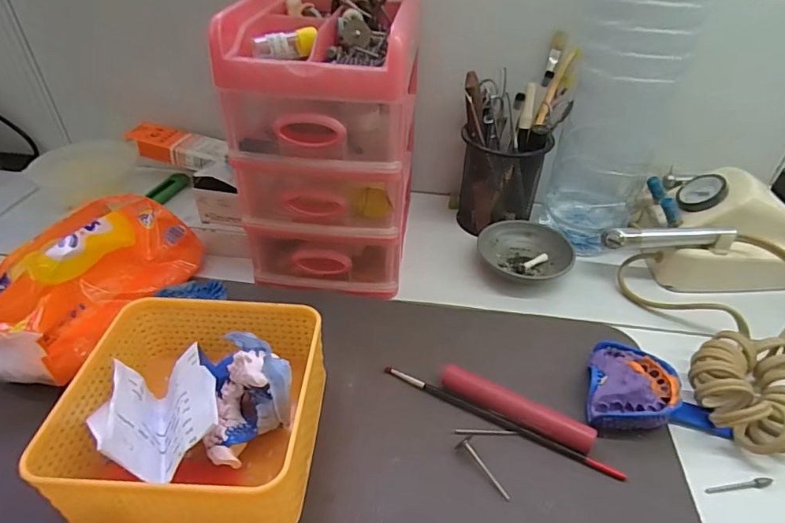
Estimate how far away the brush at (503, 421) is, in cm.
33.2
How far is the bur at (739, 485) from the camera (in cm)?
30.4
